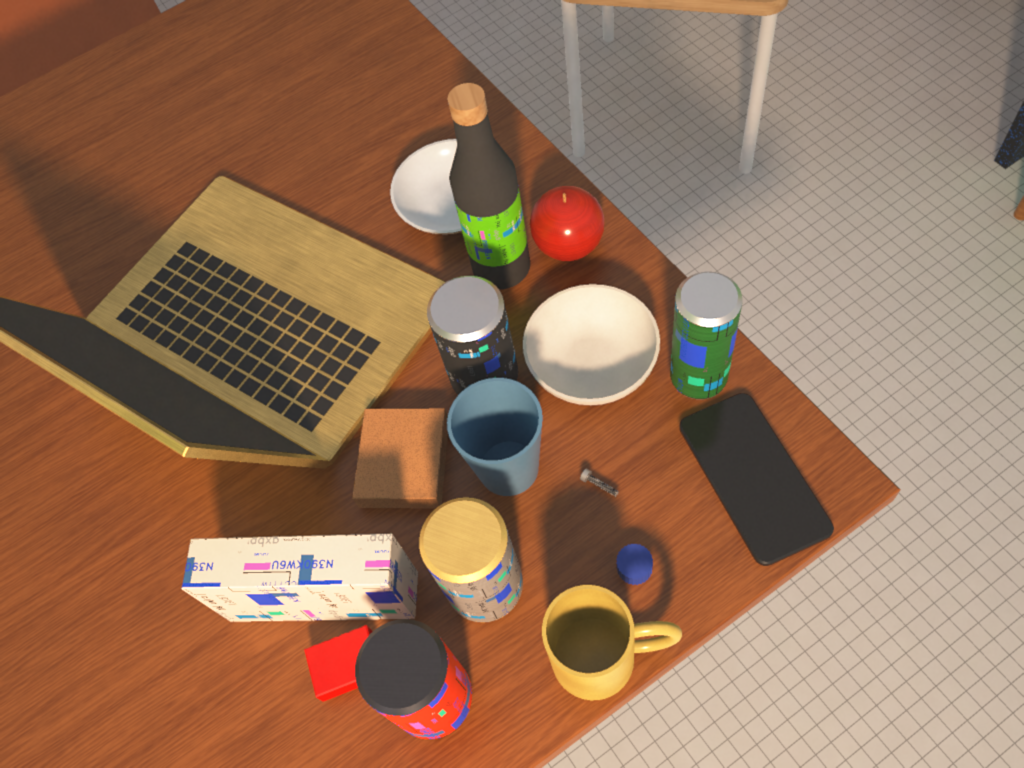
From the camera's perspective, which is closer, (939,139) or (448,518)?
(448,518)

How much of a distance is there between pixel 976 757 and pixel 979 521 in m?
0.402

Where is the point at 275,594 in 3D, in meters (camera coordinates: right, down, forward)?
(-0.184, 0.164, 0.723)

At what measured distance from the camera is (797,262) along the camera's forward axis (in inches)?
76.89

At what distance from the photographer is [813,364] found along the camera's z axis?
1.836 meters

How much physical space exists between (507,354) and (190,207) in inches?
17.00

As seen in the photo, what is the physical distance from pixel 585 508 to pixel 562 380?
0.127 m

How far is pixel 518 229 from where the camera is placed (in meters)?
0.872

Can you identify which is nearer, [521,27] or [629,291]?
[629,291]

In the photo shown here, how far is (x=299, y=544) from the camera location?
2.357 feet

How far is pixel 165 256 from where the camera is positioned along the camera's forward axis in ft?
3.242

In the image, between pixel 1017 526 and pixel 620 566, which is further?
pixel 1017 526

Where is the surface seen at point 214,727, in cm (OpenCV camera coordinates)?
(-24.3, 28.1, 75.9)

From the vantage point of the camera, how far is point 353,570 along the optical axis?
2.307ft

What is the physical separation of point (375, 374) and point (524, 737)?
35.7cm

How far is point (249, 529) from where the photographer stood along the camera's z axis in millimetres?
840

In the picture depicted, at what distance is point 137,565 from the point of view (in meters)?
0.835
